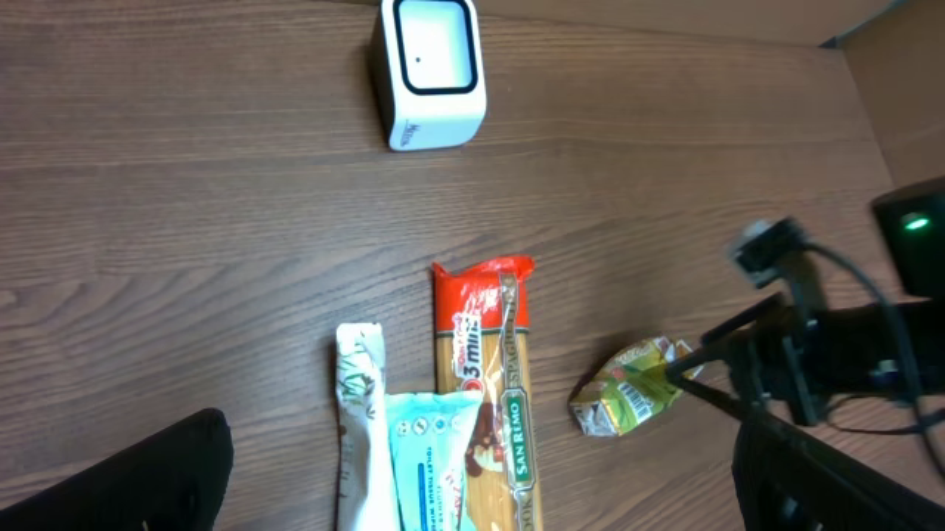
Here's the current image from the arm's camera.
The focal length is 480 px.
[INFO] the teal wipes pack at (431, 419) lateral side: Left.
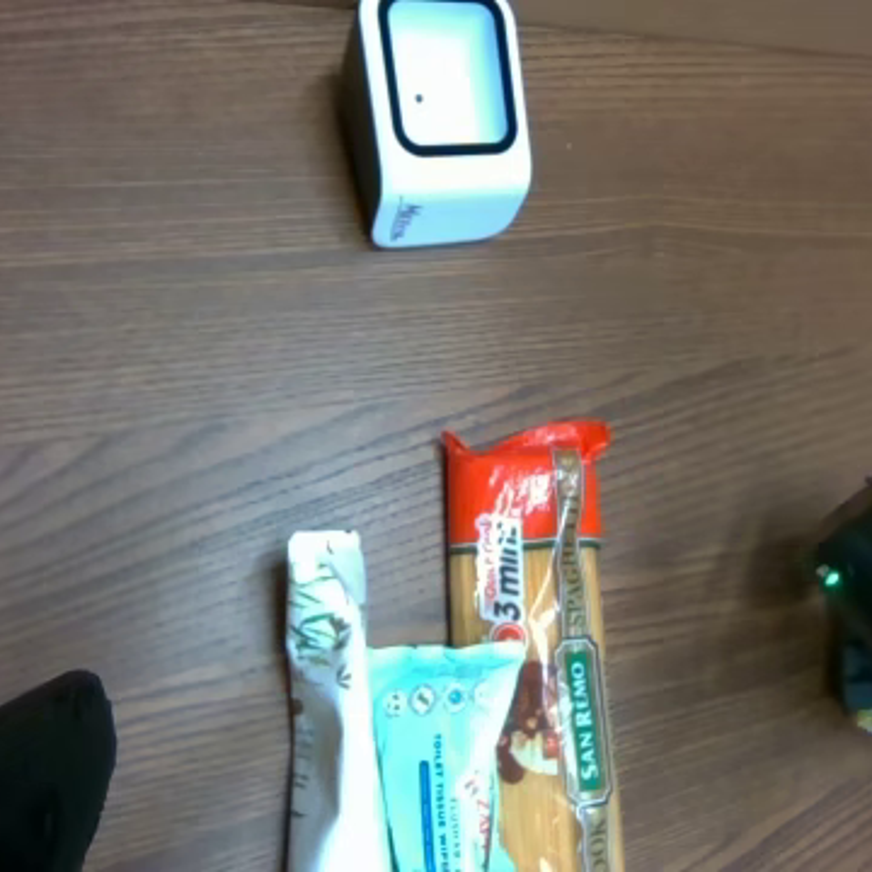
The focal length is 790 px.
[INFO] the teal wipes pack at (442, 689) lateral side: Left.
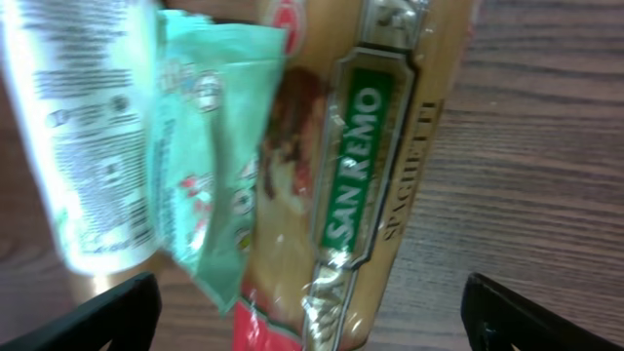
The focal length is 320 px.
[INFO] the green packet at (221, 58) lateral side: Left.
